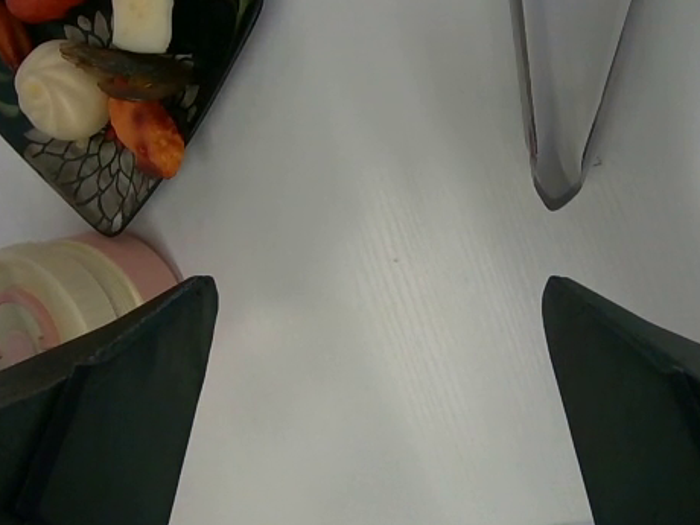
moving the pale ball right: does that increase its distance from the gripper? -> no
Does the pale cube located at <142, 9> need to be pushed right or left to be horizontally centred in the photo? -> right
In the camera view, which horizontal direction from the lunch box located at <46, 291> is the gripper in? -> right
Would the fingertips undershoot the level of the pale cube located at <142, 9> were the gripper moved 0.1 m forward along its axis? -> yes
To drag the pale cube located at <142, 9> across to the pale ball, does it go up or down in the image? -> down
